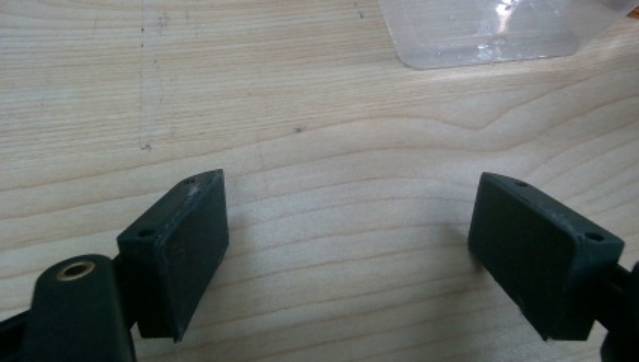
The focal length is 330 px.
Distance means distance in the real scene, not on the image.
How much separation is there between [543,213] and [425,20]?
0.11 metres

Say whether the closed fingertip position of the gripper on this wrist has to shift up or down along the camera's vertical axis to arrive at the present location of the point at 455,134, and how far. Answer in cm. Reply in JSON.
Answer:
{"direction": "up", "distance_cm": 2.5}

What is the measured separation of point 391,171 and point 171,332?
3.20 inches

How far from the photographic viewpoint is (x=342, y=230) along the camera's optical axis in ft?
0.35

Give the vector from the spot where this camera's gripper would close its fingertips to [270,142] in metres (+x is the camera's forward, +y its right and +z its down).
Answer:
(0.007, -0.028, -0.022)

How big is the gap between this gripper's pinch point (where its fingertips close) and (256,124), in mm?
45

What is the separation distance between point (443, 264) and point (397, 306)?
0.78 inches

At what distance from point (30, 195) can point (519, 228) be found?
14.9 cm

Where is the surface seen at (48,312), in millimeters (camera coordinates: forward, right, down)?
(50, -42, 20)

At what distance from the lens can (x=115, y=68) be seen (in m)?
0.14

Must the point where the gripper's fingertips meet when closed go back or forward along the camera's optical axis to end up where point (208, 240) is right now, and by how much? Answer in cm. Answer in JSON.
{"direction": "back", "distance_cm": 3.3}

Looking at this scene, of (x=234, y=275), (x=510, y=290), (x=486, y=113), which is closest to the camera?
(x=510, y=290)

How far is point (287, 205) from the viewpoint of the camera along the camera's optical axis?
0.11 metres

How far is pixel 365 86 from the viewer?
0.433ft

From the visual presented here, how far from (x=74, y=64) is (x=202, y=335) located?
0.412 feet

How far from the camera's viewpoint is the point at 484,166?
11.5cm

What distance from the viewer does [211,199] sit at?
82 mm

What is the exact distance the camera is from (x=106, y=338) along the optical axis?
46 mm

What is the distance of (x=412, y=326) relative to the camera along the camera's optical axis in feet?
0.30

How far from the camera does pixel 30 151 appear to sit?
0.392 feet

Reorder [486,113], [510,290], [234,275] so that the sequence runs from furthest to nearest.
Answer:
[486,113]
[234,275]
[510,290]

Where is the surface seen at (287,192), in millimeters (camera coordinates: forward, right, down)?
(111, -11, 4)

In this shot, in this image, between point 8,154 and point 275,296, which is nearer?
point 275,296

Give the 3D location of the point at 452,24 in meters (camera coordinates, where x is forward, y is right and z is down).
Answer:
(0.147, 0.060, -0.071)

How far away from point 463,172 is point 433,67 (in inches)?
1.96

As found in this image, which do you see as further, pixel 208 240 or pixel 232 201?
pixel 232 201

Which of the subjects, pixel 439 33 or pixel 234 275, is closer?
pixel 234 275
